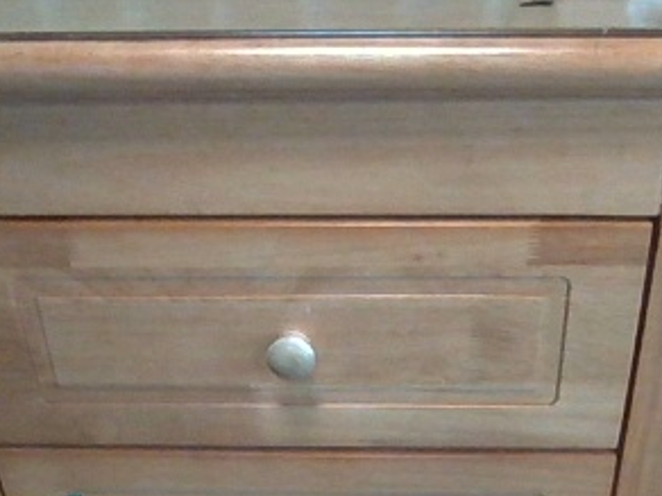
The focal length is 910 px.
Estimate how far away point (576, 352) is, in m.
0.492
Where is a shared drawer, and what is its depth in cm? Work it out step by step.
Location: (567, 157)
Endpoints: (282, 103), (282, 214)
Apparent size = 214 - 103 = 111 px
Real size ≈ 5.6 cm
Depth = focal length · real size / apparent size = 910 · 5.6 / 111 = 45.9 cm
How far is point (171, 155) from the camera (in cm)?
43.7
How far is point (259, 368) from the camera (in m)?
0.502
